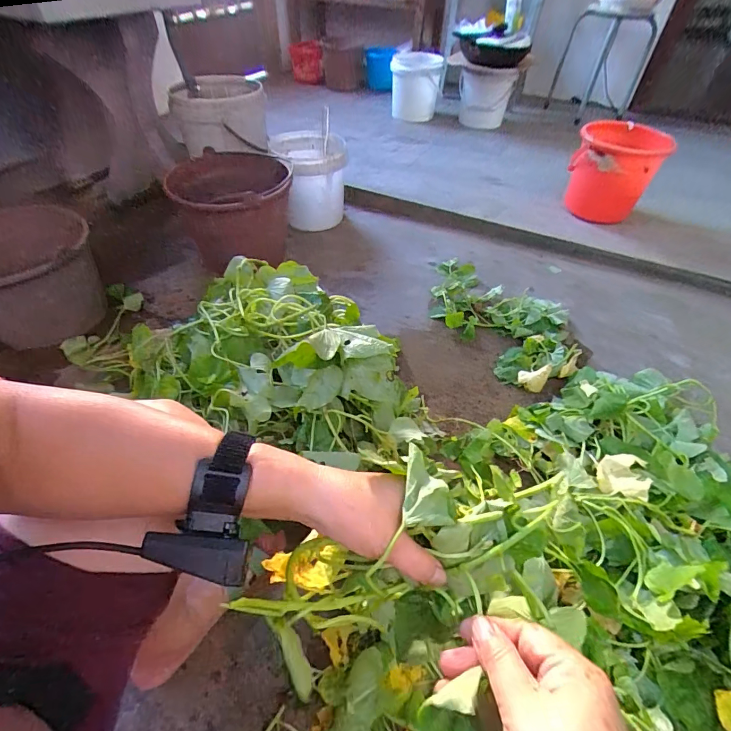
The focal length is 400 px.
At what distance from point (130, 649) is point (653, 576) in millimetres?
628

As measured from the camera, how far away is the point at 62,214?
0.963 meters

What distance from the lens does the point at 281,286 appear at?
71.3 centimetres

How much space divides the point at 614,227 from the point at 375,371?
126.1 centimetres

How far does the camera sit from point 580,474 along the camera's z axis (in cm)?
27.6

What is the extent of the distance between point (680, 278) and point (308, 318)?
125.0 cm

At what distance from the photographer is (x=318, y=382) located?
62.3 cm

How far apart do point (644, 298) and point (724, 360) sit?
25.3cm

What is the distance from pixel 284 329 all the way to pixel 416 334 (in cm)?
45.8

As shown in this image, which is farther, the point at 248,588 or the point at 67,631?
the point at 248,588

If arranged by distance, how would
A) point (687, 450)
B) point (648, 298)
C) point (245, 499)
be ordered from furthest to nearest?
point (648, 298), point (687, 450), point (245, 499)

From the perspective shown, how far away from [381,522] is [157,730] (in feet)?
1.720

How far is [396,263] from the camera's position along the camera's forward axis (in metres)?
1.276

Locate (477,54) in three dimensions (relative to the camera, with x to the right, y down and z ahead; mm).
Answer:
(552, -1534, 1975)

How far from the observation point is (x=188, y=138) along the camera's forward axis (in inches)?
53.28

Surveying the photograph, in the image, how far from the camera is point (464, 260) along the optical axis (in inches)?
52.16

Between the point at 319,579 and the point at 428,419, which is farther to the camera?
the point at 428,419

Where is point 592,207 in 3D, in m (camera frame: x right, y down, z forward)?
(0.786, -0.546, 1.387)

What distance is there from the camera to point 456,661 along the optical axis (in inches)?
9.29

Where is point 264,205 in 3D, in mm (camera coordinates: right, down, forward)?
(-266, -420, 1052)

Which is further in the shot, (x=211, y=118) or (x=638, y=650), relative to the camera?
(x=211, y=118)

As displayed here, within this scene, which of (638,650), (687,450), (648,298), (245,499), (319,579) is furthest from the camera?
(648,298)

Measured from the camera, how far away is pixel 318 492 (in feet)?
0.901
